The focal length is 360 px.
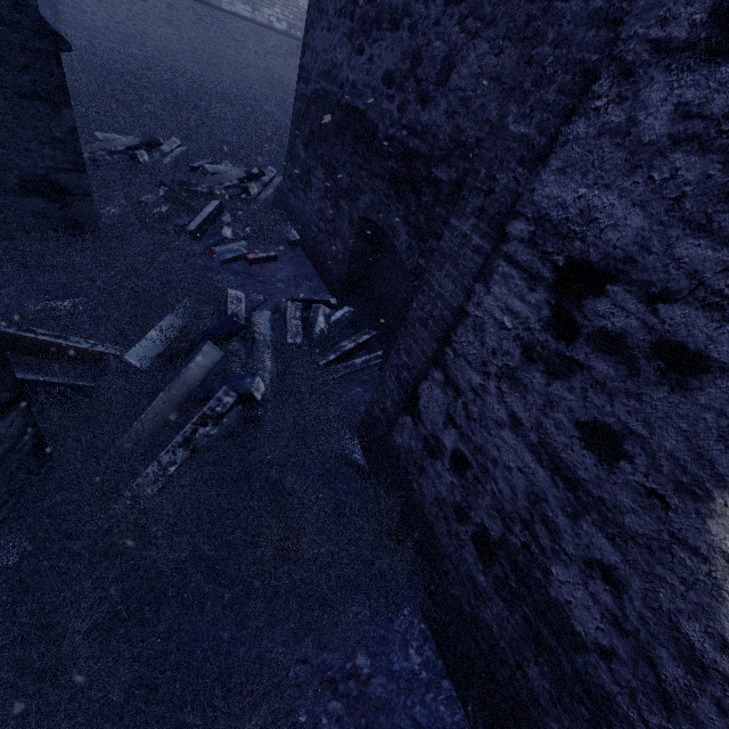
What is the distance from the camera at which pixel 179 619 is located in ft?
7.04

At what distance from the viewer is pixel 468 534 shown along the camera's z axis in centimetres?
222

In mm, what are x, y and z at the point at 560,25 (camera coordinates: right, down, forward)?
(853, -1472, 1583)

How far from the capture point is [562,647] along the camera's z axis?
1.70m

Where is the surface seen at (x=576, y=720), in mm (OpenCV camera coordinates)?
(963, 1614, 1652)

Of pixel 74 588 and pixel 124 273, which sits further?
pixel 124 273

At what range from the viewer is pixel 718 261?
1.17m

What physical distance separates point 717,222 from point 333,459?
8.81 feet

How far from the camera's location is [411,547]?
2682 mm

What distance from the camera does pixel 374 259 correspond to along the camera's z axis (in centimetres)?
529

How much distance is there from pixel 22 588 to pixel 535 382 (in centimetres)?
288

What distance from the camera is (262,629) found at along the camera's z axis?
2.33m

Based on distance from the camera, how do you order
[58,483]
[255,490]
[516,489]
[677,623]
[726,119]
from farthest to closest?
[255,490] → [58,483] → [516,489] → [677,623] → [726,119]

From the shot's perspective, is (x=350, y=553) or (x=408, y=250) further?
(x=408, y=250)

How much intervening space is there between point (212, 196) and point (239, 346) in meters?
4.12

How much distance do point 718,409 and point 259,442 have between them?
2.62 meters

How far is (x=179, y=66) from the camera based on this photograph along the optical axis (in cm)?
1606

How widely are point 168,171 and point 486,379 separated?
721 cm

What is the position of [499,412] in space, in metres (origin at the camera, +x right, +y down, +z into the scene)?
(0.73, 0.26, 1.97)

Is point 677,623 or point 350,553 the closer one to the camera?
point 677,623

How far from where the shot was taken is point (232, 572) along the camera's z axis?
7.78ft

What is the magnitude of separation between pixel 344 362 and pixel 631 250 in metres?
3.48

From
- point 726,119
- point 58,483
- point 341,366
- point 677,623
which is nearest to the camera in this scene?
point 726,119
